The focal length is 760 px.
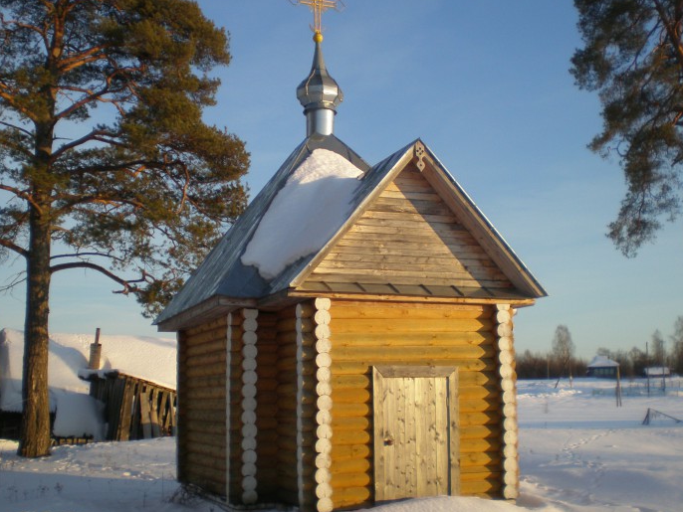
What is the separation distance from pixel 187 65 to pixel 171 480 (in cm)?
984

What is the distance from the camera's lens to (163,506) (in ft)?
38.3

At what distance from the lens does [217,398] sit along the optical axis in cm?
1172

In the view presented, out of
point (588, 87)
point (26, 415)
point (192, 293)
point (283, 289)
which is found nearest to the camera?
point (283, 289)

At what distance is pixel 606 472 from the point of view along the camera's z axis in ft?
41.6

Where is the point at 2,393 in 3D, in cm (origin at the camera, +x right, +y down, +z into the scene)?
(-1286, 521, 2919)

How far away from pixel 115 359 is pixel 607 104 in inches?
902

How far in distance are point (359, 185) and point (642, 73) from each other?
500 inches

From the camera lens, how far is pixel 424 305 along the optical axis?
10.6 metres

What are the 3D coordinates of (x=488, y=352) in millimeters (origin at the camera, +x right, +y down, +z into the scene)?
(2111, 1388, 10969)

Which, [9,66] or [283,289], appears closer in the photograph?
[283,289]

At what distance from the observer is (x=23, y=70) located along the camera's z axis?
56.0ft

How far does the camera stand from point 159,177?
1893 centimetres

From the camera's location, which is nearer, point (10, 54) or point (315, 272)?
point (315, 272)

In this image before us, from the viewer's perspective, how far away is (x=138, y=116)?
1799 centimetres

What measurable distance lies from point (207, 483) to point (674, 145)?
15133 millimetres

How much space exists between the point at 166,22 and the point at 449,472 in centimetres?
1353

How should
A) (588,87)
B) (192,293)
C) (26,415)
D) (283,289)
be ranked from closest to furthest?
(283,289), (192,293), (26,415), (588,87)

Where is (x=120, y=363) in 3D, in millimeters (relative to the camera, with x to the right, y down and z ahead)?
(-9551, 4656, 33238)

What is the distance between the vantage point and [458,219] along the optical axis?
11.1m

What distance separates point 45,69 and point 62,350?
18.2 meters

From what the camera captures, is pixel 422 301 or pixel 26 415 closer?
pixel 422 301

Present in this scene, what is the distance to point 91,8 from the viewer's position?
18.9 metres
